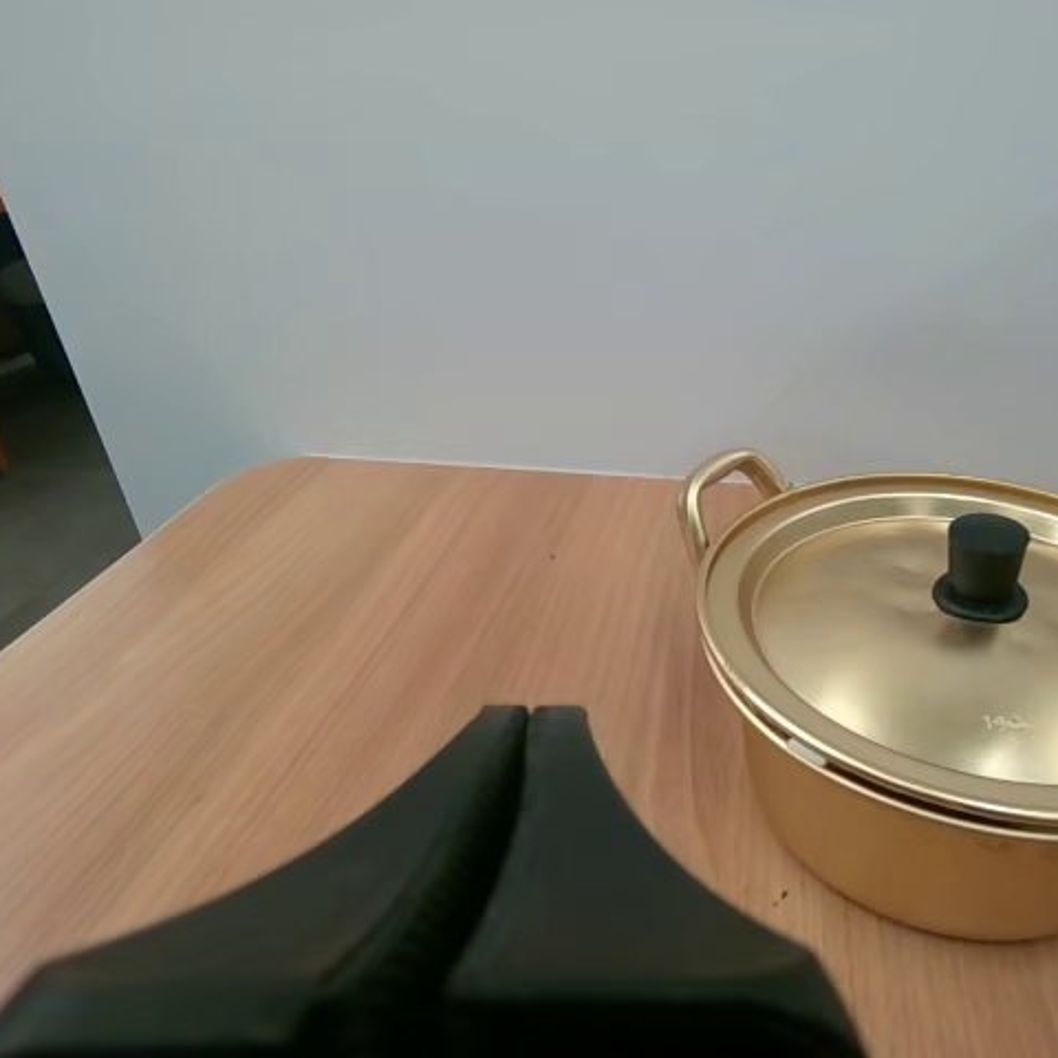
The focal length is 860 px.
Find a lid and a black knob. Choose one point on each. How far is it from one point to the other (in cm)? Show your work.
Lid: pixel (1039, 662), depth ≈ 23.6 cm
Black knob: pixel (979, 589), depth ≈ 25.0 cm
Difference in the image plane ≈ 2.2 cm
Depth difference = 25.0 - 23.6 = 1.4 cm
Total distance = √(difference in the image plane² + depth difference²) = √(2.2² + 1.4²) = 2.6 cm
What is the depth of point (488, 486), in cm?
50.1
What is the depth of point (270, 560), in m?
0.436
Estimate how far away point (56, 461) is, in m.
2.227
